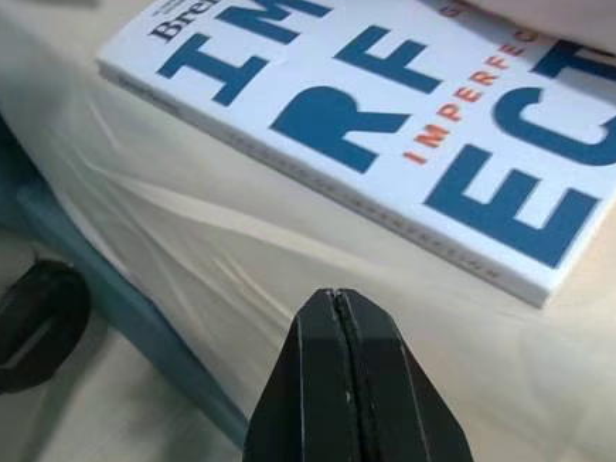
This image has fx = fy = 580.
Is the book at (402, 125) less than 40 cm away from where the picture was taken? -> Yes
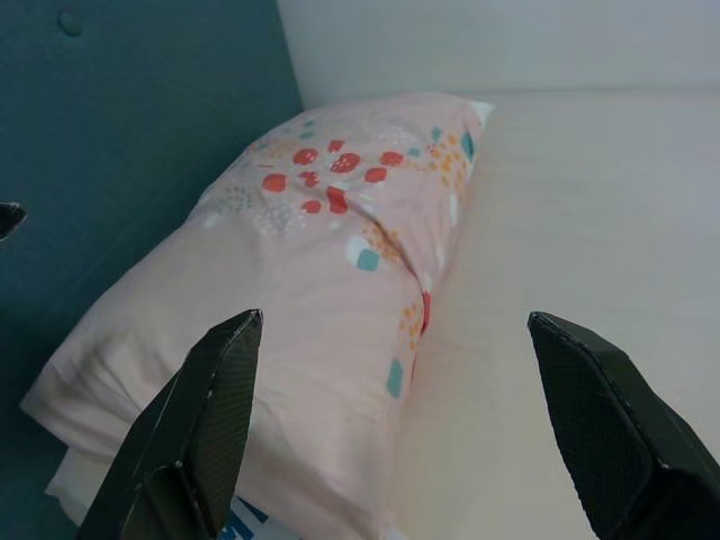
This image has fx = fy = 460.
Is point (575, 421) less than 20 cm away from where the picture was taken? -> Yes
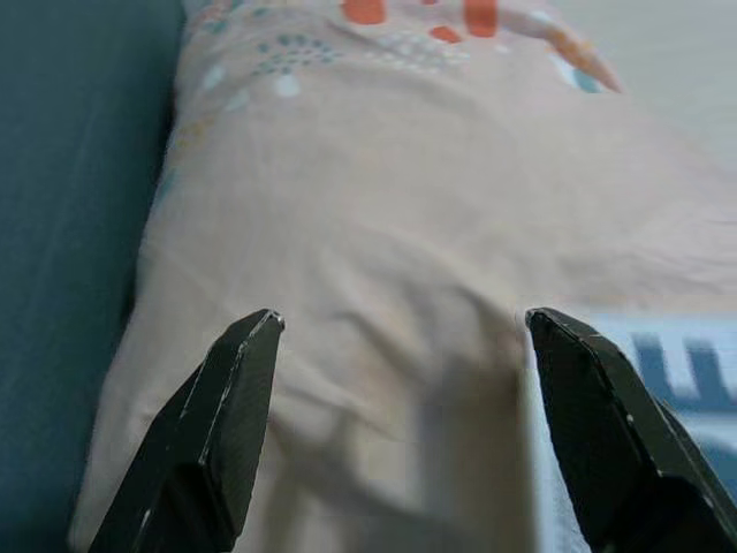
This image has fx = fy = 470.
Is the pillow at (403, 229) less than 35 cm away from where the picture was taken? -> Yes
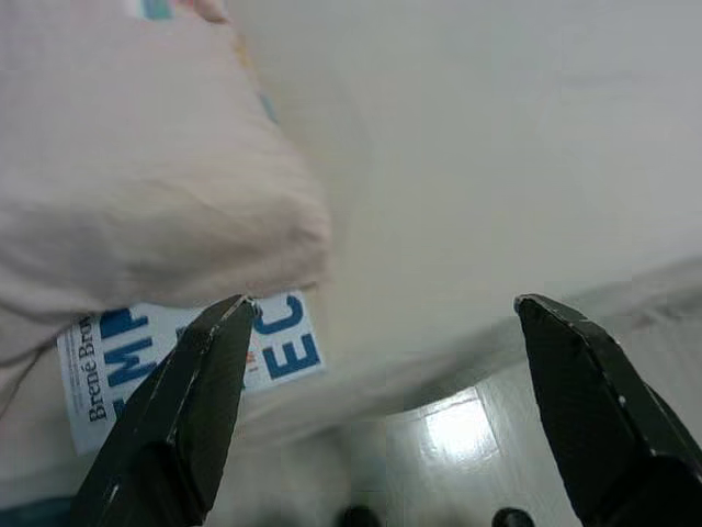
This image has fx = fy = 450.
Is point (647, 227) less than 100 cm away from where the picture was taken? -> Yes
